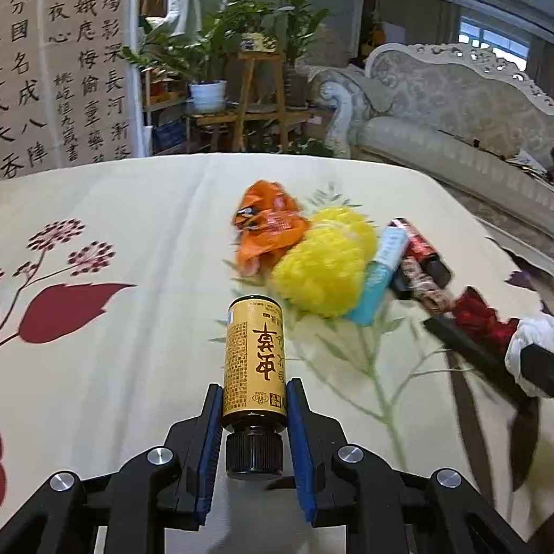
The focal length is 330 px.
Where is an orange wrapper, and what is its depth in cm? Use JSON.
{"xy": [269, 222], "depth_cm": 21.2}
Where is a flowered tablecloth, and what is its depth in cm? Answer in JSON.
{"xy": [37, 381], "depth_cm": 15.0}
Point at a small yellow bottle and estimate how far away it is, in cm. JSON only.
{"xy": [254, 368], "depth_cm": 11.3}
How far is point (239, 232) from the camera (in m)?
0.259
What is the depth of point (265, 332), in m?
0.123
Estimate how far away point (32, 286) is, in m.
0.203
